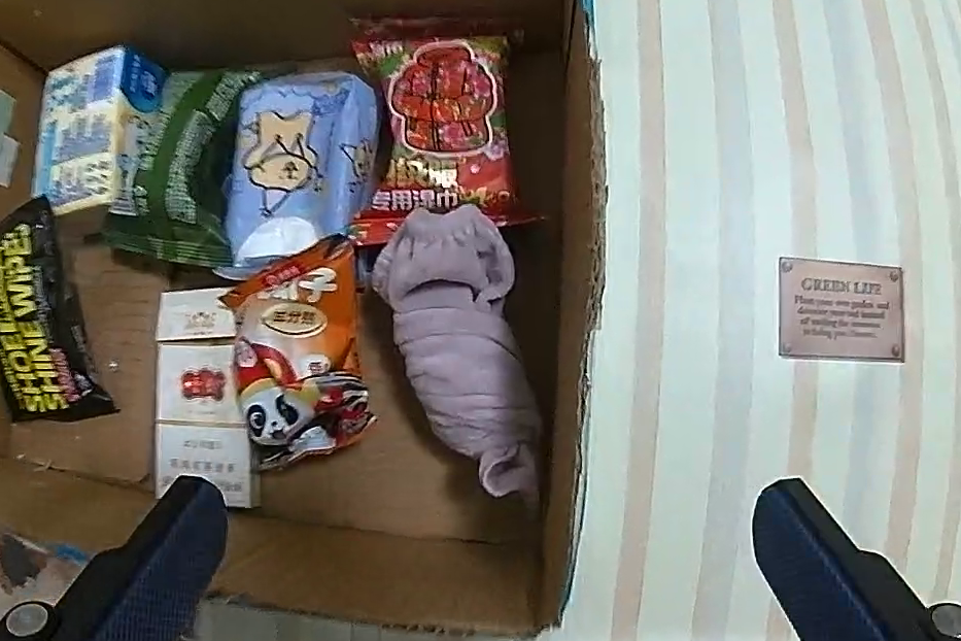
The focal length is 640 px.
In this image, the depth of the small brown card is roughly 26.9 cm.
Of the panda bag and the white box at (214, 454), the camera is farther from the white box.
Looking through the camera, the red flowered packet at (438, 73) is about 26.4 cm away.
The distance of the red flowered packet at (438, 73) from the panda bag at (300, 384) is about 14.2 cm.
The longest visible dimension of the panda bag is 7.8 cm.
